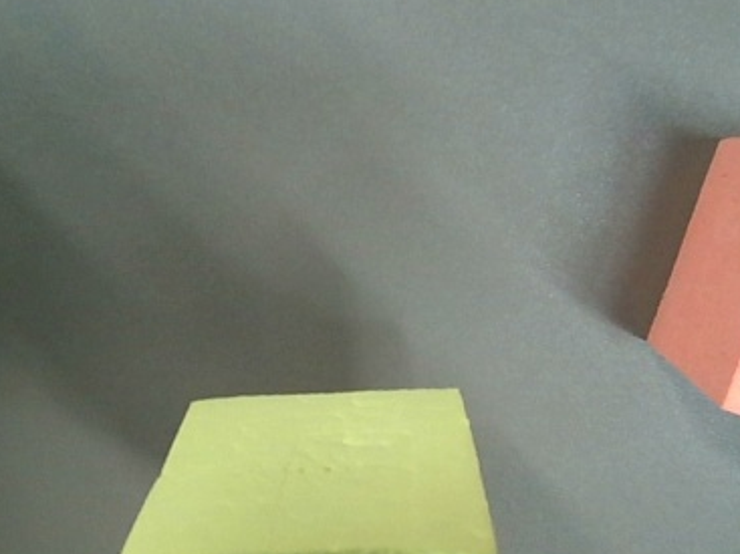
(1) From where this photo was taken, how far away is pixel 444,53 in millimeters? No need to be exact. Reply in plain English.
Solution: The camera is 213 millimeters from pixel 444,53.
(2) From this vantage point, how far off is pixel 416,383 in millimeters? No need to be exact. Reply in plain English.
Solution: Roughly 230 millimeters.
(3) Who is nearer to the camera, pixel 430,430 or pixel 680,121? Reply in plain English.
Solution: The nearer one is pixel 430,430.
